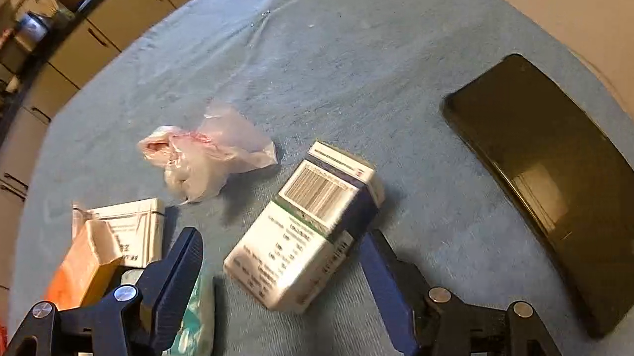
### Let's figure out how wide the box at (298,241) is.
4.6 centimeters.

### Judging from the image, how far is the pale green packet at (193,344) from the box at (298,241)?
8.7 centimeters.

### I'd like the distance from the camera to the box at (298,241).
12.8 centimeters.

